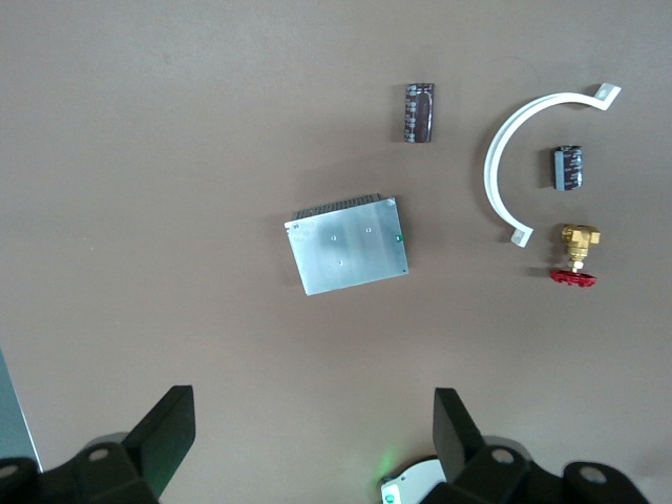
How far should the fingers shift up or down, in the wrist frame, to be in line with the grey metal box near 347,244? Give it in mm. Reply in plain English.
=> The grey metal box near 347,244 is 49 millimeters up.
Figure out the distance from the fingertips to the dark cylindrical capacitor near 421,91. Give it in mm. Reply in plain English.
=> Around 374 millimeters, I'd say.
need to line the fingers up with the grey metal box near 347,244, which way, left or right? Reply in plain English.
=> Looks like right.
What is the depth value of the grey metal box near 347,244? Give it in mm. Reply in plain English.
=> I'd say 482 millimeters.
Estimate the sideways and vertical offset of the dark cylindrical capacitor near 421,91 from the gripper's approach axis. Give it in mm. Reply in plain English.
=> The gripper should go 98 millimeters right and 214 millimeters up.
